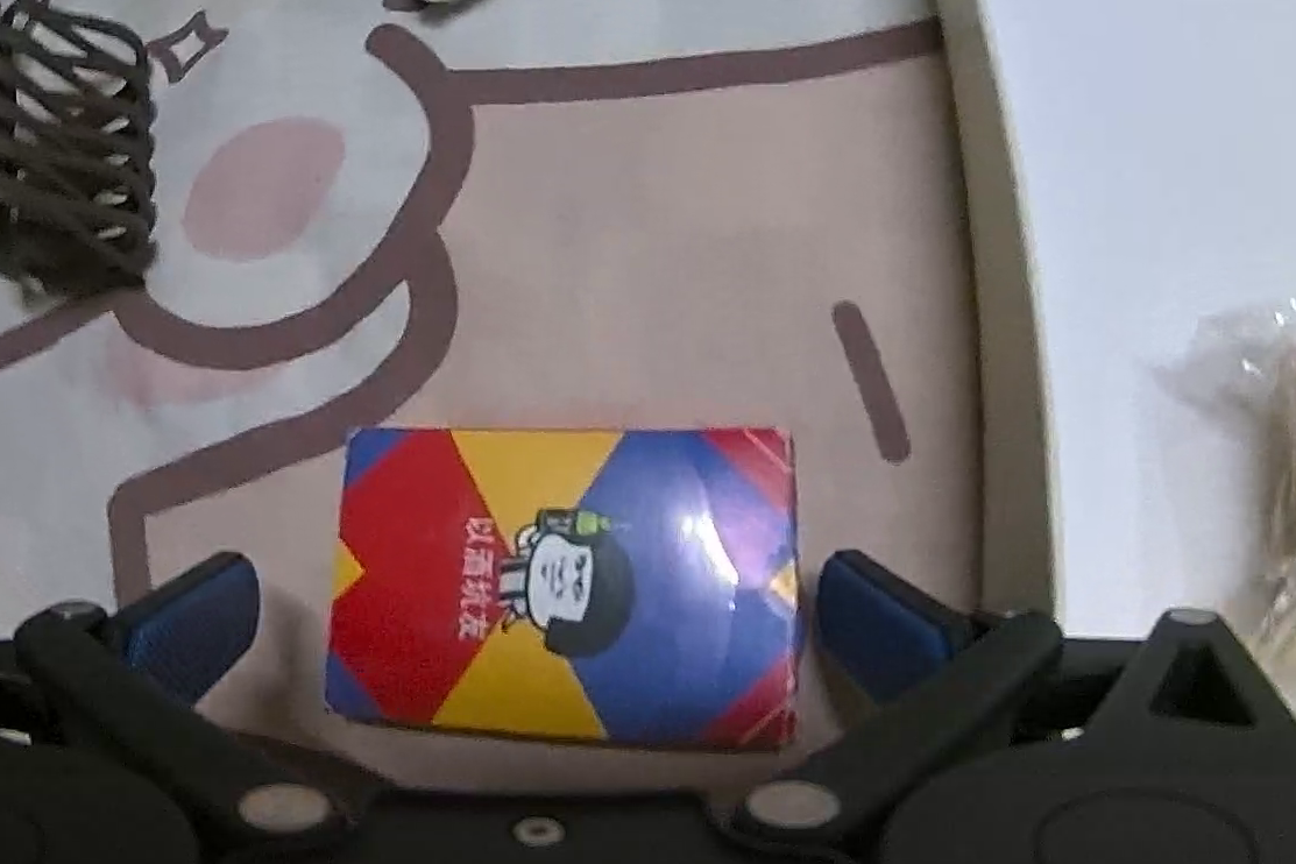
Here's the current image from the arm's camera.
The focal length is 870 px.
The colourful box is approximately 5.8 cm in width.
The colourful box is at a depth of 15.6 cm.
